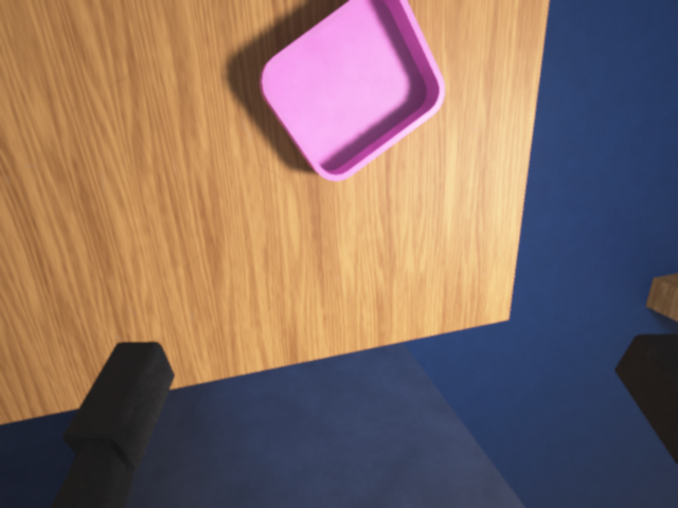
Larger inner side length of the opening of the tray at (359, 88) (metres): 0.12
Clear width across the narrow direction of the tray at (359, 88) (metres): 0.10
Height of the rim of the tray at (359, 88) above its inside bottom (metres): 0.02
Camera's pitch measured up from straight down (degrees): 26
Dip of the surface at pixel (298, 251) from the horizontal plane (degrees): 0
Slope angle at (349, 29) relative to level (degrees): 0
